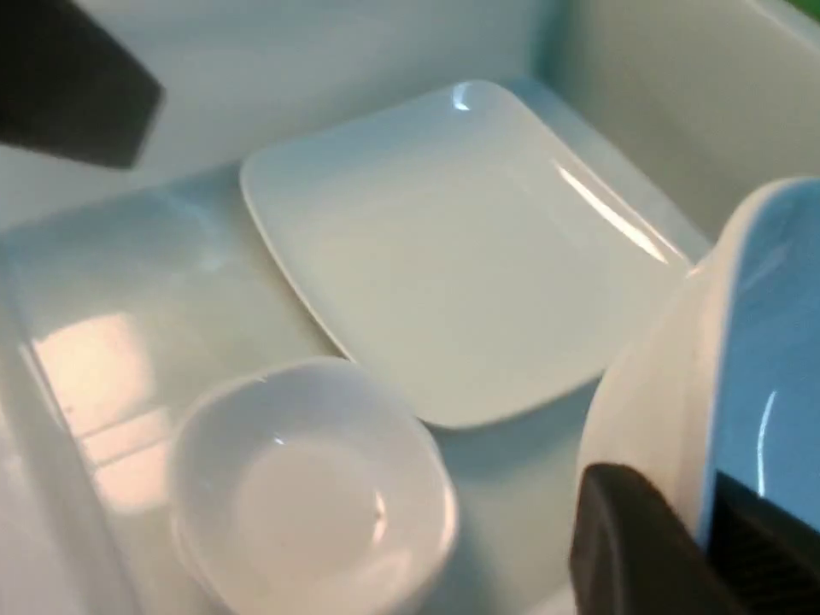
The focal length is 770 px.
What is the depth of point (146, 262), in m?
0.47
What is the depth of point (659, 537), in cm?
8.6
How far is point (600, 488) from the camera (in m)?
0.10
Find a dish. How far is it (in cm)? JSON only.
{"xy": [309, 483], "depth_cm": 38.2}
